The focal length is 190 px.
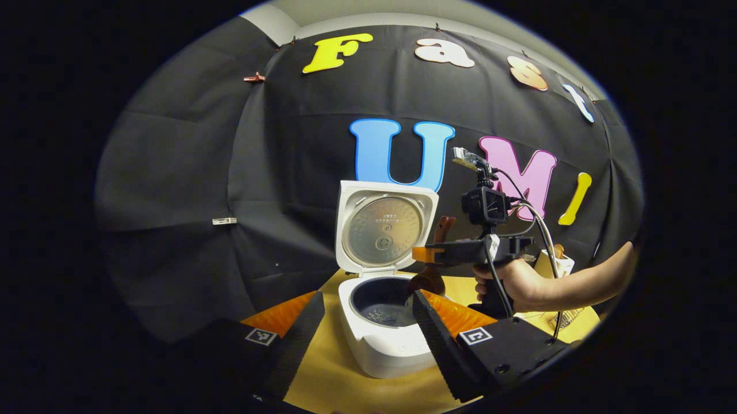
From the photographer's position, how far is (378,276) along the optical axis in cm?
47.0

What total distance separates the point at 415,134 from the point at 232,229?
0.779 metres

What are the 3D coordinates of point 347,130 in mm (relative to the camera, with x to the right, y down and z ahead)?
(-71, -320, 571)

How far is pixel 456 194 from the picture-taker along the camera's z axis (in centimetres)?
56.7

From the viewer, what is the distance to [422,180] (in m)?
0.577

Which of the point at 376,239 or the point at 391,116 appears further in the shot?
the point at 391,116

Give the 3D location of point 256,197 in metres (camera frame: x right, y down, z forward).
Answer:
(-0.453, -0.073, 0.648)

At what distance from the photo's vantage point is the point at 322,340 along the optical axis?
1.090 feet

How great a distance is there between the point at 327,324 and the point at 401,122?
2.351 feet

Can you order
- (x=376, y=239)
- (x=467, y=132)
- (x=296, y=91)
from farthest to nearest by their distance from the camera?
(x=296, y=91) → (x=467, y=132) → (x=376, y=239)

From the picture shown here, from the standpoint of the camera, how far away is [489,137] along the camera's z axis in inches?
18.36

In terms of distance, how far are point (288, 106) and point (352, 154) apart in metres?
0.372

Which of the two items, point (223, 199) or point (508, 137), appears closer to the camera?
point (508, 137)

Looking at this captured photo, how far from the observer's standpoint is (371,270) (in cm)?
46.1

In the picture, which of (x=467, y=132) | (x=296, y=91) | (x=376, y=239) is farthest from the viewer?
(x=296, y=91)

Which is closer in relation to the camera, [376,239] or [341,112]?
[376,239]

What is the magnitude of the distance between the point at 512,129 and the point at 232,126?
1.051 meters

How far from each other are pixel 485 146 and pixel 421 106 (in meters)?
0.258

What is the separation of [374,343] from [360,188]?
302 mm

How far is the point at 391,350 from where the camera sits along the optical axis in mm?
171

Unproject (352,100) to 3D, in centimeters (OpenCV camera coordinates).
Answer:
(-5.7, -44.7, 53.4)

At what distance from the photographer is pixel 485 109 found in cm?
44.0

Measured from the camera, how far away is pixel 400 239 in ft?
1.506
